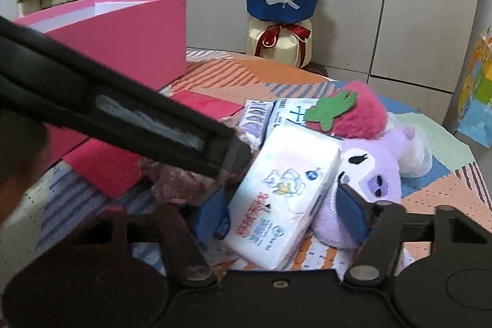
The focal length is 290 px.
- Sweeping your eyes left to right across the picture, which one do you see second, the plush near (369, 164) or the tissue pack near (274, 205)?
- the plush
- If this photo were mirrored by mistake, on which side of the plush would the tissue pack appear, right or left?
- right
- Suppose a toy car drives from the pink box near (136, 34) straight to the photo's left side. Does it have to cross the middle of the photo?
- no
